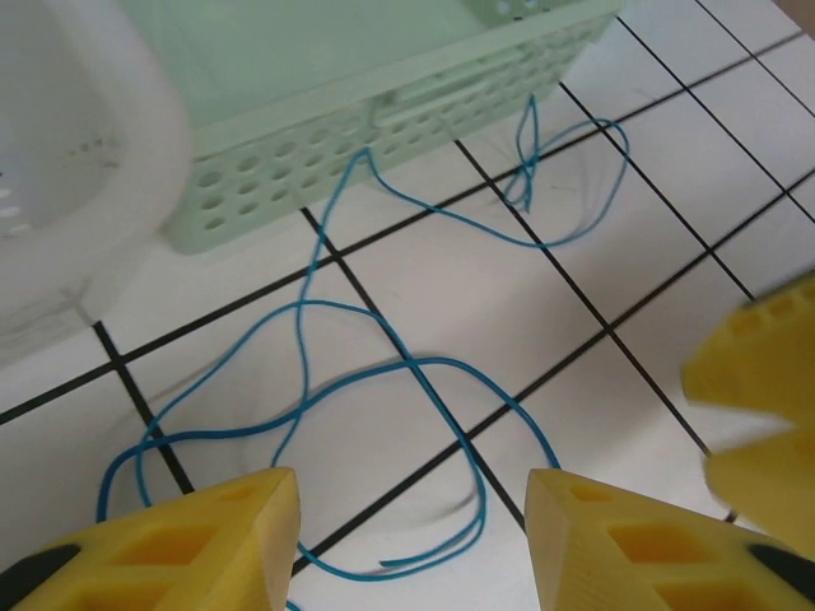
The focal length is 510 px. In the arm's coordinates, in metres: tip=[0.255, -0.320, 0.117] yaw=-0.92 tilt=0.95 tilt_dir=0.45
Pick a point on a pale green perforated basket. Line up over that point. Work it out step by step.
Pale green perforated basket: pixel (383, 116)
Spot straight below the gripper: (332, 525)
Error right in the image ≈ 0.003 m
Error up in the image ≈ 0.151 m
Image right, in the arm's axes = (cos(yaw), sin(yaw)) = (cos(-0.92), sin(-0.92)) = (0.606, -0.796)
Image up, in the arm's axes = (-sin(yaw), cos(yaw)) = (0.796, 0.606)
Move = error right × image right + error up × image up = 0.003 × (0.606, -0.796) + 0.151 × (0.796, 0.606) = (0.122, 0.089) m
Goal = tip + move = (0.255, -0.320) + (0.122, 0.089) = (0.377, -0.231) m
Length of the move = √(0.122² + 0.089²) = 0.151 m
Lined up already (within 0.02 m)? 0.151 ≥ 0.02, so no
